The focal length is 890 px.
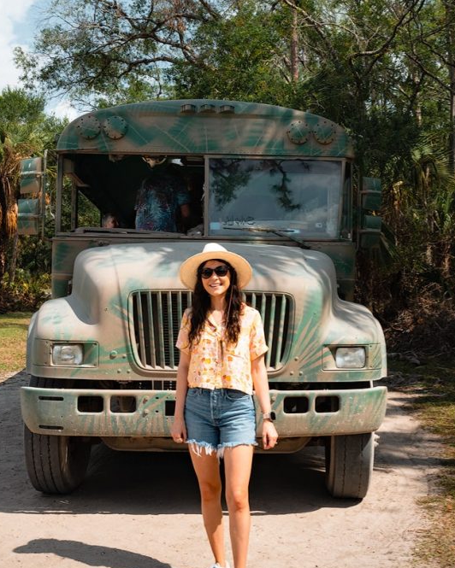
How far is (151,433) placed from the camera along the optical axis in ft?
17.6

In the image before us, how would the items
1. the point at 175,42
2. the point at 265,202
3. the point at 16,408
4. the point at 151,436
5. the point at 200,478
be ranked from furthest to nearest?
the point at 175,42
the point at 16,408
the point at 265,202
the point at 151,436
the point at 200,478

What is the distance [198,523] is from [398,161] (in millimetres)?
12599

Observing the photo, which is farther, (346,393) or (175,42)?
(175,42)

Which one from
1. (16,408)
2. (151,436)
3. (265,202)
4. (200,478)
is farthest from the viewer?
(16,408)

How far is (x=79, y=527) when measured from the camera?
542 centimetres

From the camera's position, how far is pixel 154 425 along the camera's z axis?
17.6 ft

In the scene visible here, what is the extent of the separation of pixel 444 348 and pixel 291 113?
8217mm

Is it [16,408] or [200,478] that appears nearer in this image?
[200,478]

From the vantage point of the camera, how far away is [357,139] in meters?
16.9

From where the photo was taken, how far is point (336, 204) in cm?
708

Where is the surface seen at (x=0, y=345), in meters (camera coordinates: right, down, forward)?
(-4.67, 1.26, 18.34)

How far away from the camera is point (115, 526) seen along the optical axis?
545 centimetres

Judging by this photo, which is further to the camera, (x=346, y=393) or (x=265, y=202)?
(x=265, y=202)

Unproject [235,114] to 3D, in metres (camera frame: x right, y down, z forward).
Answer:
(0.07, -1.37, 7.17)

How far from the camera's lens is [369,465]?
230 inches

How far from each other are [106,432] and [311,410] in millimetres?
1243

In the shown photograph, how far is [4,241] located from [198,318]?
27142mm

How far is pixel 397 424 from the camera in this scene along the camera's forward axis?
9.09 metres

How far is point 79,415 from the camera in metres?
5.42

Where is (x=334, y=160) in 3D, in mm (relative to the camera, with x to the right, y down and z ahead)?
(864, -999, 7182)

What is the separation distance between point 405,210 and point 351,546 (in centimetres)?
1262

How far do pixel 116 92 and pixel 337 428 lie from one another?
24.2m
